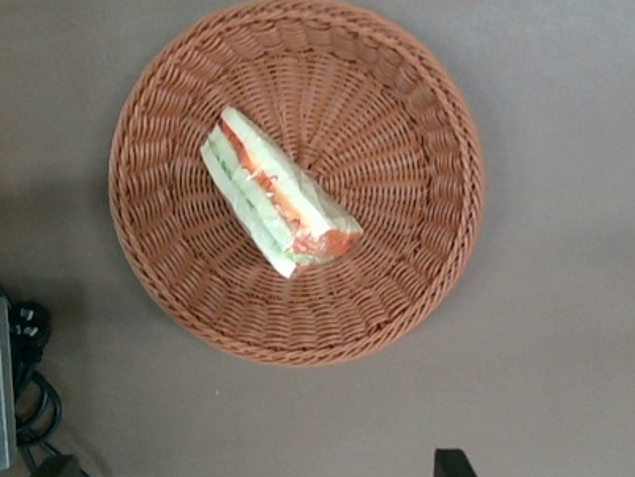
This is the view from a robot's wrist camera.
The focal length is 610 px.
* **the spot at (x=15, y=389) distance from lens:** 55 centimeters.
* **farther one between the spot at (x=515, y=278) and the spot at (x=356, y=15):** The spot at (x=515, y=278).
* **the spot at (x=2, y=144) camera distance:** 53 centimeters.
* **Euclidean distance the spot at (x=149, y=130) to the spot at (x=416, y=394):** 34 centimeters.
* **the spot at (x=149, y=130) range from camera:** 49 centimeters.
